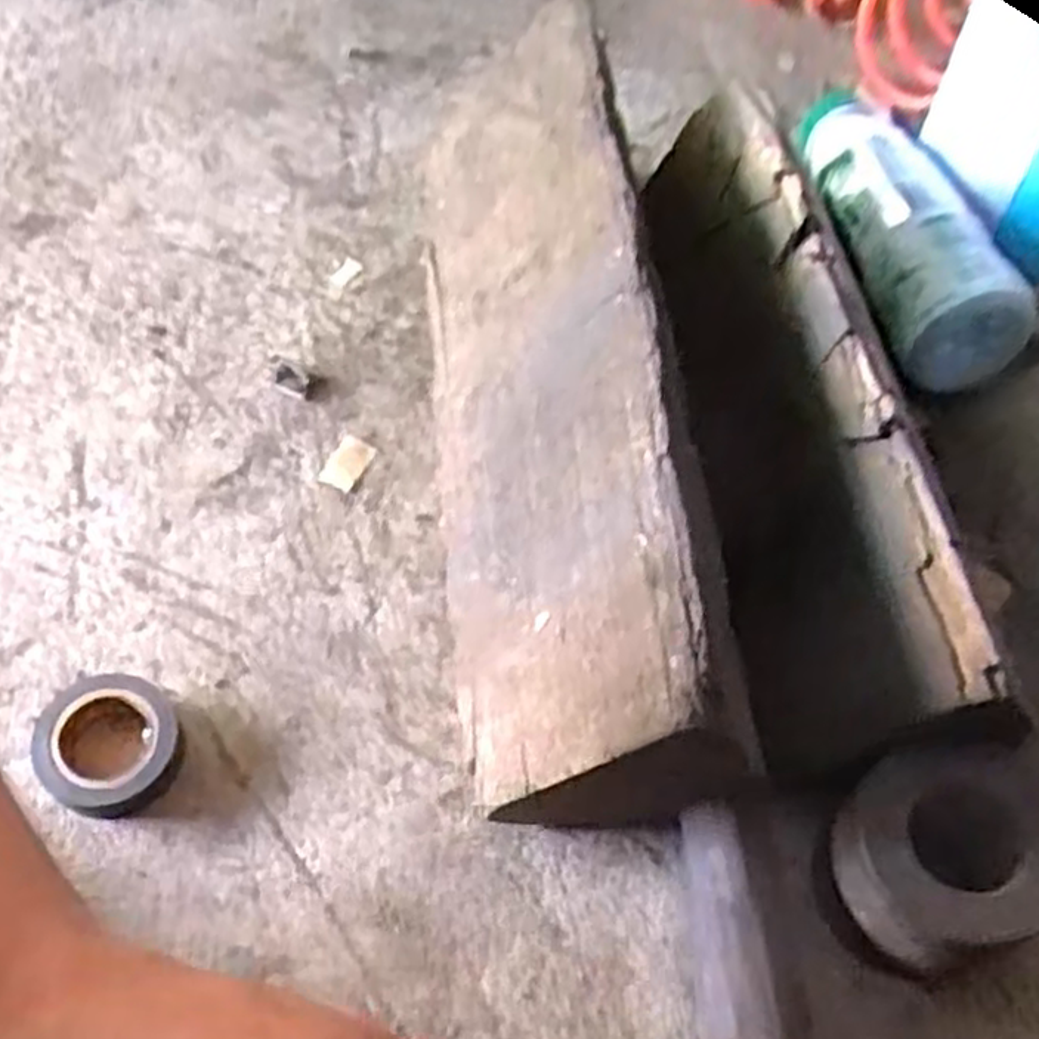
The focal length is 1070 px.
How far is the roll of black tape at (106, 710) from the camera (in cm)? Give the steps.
Opposite edges: (30, 746), (184, 746)
True span ≈ 6.5 cm
Apparent span = 184 - 30 = 154 px
Depth = focal length * true span / apparent span = 1070 * 6.5 / 154 = 45.2 cm
